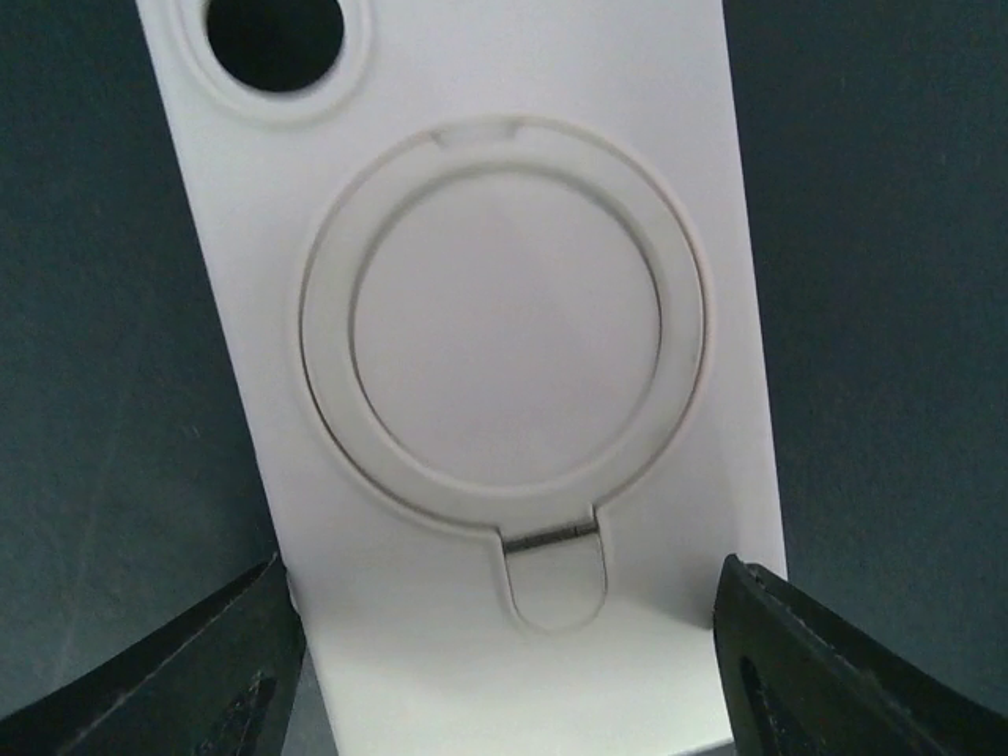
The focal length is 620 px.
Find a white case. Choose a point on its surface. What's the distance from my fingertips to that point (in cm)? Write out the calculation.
Where the fingertips would meet: at (509, 596), depth ≈ 9.6 cm
White case: at (504, 315), depth ≈ 9.0 cm
Forward = object depth - fingertip depth = 9.0 - 9.6 = -0.6 cm
Right of the fingertips ≈ -0.1 cm
Down from the fingertips ≈ -4.3 cm
Total distance = sqrt(forward^2 + right^2 + down^2) = sqrt((-0.6)^2 + (-0.1)^2 + (-4.3)^2) = 4.3 cm
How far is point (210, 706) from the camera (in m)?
0.07
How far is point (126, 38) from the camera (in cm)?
8.5
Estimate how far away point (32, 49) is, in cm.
8.3
